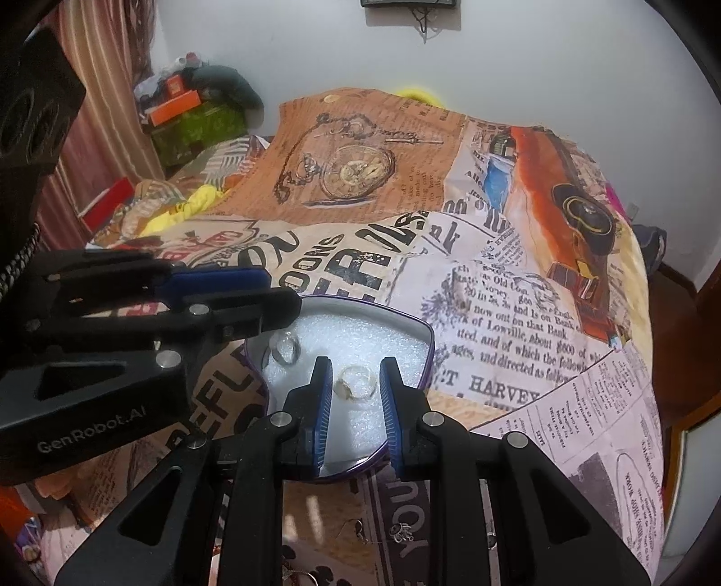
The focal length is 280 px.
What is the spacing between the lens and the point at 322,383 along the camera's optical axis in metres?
0.10

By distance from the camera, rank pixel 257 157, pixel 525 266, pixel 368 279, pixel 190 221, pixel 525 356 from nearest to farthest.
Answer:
pixel 525 356, pixel 368 279, pixel 525 266, pixel 190 221, pixel 257 157

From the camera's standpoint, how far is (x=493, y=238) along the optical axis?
11.03 inches

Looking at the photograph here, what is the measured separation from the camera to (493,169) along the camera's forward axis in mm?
409

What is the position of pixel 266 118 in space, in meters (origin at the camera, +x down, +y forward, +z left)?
(-1.078, 1.360, 0.505)

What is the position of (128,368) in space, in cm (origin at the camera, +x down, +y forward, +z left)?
(1.7, 5.0, 5.5)

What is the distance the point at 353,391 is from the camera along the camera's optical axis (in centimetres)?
13.5

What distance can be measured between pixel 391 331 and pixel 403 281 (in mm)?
51

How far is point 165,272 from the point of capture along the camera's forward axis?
0.10m

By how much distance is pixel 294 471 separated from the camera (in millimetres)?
66

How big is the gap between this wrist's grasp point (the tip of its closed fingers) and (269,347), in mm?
51

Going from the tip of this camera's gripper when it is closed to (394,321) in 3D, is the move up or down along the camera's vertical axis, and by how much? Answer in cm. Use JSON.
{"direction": "up", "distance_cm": 2.4}

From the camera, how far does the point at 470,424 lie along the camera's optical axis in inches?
5.26

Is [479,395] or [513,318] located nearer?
[479,395]

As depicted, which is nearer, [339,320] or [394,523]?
[394,523]

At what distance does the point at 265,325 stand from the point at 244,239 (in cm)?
29.0

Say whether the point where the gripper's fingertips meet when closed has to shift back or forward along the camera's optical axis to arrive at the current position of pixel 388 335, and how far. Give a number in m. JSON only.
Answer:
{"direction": "forward", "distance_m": 0.020}

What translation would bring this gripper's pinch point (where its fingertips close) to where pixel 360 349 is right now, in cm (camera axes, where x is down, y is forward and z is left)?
(-0.9, 1.9, -0.4)

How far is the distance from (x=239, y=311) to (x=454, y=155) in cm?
43.2

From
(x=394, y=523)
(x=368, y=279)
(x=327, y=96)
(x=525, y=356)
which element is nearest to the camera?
(x=394, y=523)

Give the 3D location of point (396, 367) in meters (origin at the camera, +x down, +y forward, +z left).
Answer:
(0.028, 0.110, -0.018)

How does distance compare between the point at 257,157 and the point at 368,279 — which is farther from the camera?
the point at 257,157

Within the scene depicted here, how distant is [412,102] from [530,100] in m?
0.75

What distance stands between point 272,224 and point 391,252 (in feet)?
0.84

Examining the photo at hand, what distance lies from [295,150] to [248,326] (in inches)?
18.52

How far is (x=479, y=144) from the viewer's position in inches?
19.30

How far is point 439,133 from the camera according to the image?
0.45 m
